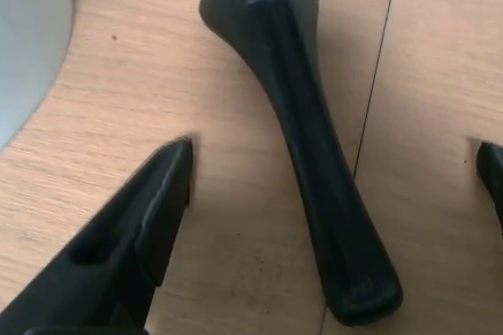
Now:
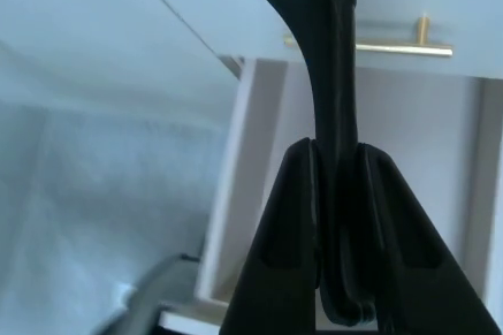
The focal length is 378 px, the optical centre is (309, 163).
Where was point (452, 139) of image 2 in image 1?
out of view
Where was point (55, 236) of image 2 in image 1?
out of view
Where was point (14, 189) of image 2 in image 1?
out of view
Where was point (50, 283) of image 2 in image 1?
out of view
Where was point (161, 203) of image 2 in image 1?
out of view
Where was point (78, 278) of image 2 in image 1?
out of view
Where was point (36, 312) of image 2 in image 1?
out of view
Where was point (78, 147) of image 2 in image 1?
out of view
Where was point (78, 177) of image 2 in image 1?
out of view
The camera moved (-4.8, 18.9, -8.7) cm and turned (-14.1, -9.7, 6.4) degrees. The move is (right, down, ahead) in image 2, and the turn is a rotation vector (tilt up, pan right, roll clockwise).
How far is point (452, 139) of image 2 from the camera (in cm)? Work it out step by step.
In image 1: out of view, so can't triangulate
Depth ~ 60.8 cm
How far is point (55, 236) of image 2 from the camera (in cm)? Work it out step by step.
In image 1: out of view, so can't triangulate
Depth ~ 116.6 cm
